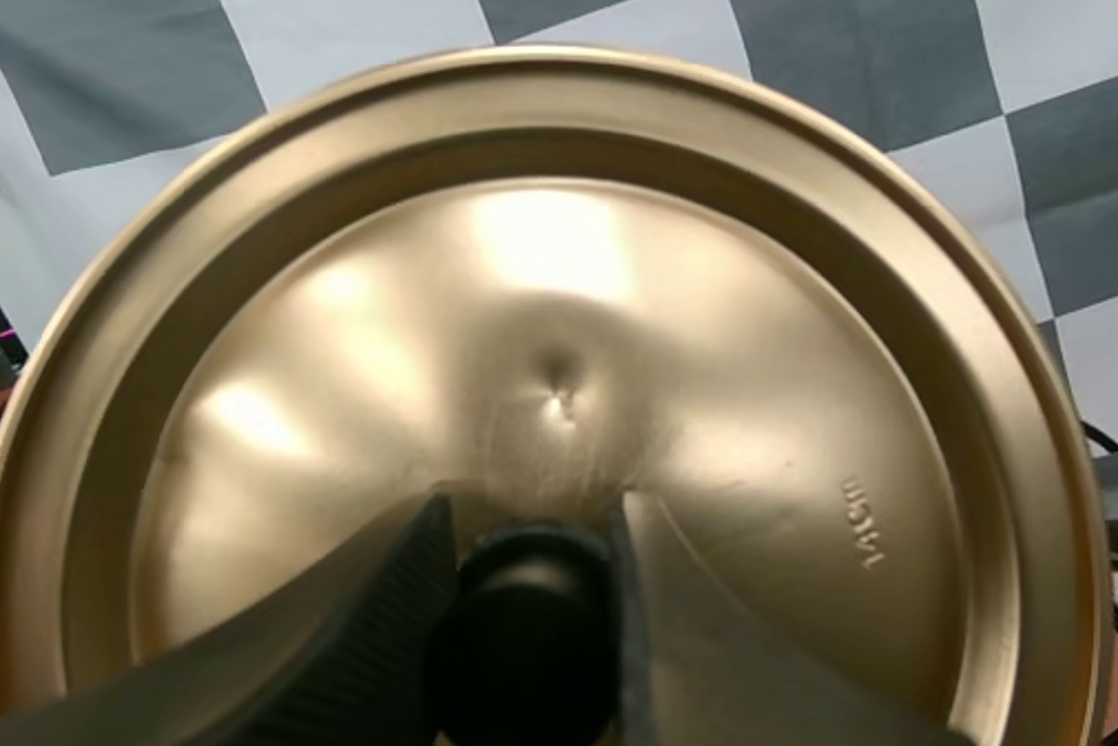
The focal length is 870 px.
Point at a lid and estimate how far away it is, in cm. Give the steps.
Position in the image: (516, 280)
Edge pixels: (35, 356), (1089, 472)
Span in pixels = sqrt((1089 - 35)^2 + (472 - 356)^2) = 1060 px
True span: about 17.6 cm
Depth = focal length * true span / span in pixels = 870 * 17.6 / 1060 = 14.4 cm
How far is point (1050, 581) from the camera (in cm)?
14.3
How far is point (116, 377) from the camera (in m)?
0.146
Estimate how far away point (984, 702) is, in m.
0.143
